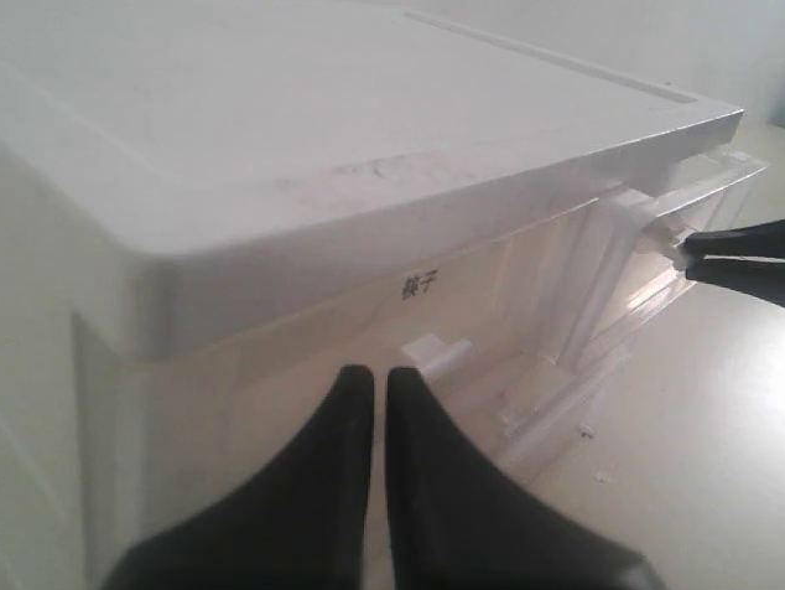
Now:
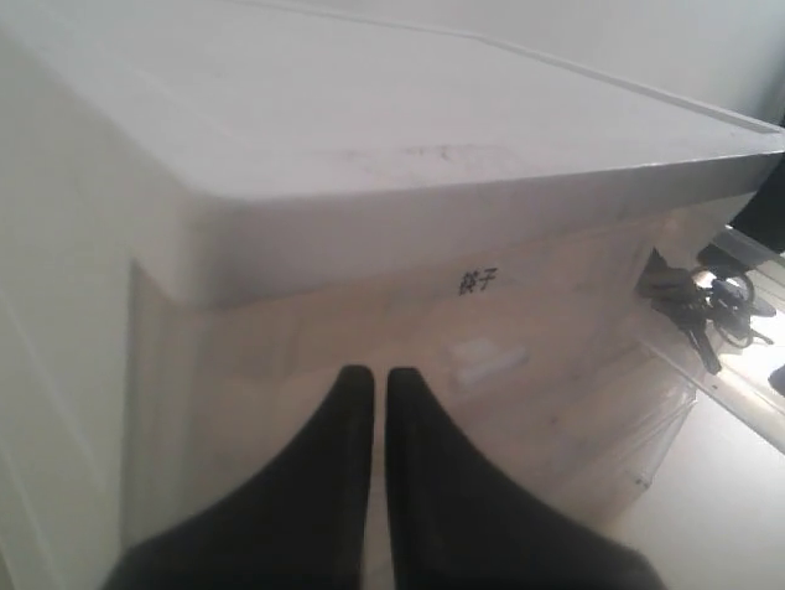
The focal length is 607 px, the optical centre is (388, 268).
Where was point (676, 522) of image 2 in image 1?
[678, 498]
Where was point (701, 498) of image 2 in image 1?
[705, 476]
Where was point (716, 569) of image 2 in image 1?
[714, 543]
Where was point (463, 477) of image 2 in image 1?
on the gripper
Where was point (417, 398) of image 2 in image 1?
on the gripper
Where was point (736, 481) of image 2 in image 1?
[742, 461]
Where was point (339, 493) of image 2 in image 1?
on the gripper
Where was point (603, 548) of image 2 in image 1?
on the gripper
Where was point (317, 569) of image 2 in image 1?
on the gripper
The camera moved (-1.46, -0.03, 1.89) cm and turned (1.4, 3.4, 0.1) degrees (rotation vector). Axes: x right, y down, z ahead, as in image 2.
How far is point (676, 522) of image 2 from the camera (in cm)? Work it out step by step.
Same point in image 1: (678, 498)
Lens distortion: small
Corrected for the turn = (678, 498) rotated by (-1.4, -3.4, -0.1) degrees = (638, 508)
Parallax in x = 638 − 676 = -38 px
Pixels from centre = 638 − 388 = 250 px
Depth = (focal length × move right − pixels from centre × move ahead) ÷ parallax = (607 × (-1.46) − 250 × 1.89) ÷ (-38) = (-886.22 − 472.5) ÷ (-38) = -1358.72 ÷ (-38) = 35.8 cm
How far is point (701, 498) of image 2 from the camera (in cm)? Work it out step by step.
Same point in image 1: (705, 476)
Lens distortion: small
Corrected for the turn = (705, 476) rotated by (-1.4, -3.4, -0.1) degrees = (663, 486)
Parallax in x = 663 − 701 = -38 px
Pixels from centre = 663 − 388 = 275 px
Depth = (focal length × move right − pixels from centre × move ahead) ÷ parallax = (607 × (-1.46) − 275 × 1.89) ÷ (-38) = (-886.22 − 519.75) ÷ (-38) = -1405.97 ÷ (-38) = 37.0 cm
